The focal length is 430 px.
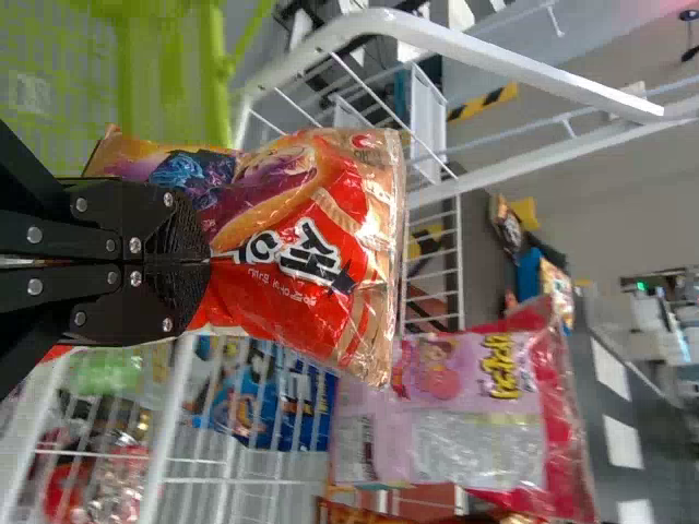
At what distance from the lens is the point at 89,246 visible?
0.114 metres

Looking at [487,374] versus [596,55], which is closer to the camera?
[487,374]

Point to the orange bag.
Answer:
(317, 234)

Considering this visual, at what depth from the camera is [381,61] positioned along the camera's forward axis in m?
2.626

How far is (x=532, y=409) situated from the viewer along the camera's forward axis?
33.9 centimetres

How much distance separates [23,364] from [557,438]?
346mm

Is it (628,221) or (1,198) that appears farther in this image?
(628,221)

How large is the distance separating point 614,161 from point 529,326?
1332 mm

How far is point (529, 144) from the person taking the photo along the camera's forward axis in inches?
61.44

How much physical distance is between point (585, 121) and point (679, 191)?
382 millimetres

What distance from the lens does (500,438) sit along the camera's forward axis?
0.335 m

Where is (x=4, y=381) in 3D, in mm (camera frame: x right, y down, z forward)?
(-79, 28, 96)

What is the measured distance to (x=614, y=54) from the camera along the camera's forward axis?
1586 millimetres

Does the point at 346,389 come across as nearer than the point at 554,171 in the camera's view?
Yes

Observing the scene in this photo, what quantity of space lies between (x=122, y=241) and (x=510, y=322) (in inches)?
13.48

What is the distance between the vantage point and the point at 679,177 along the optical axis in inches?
54.12

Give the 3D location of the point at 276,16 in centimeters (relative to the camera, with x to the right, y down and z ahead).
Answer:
(-35.9, -112.7, 197.8)

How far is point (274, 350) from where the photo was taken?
1.536 ft
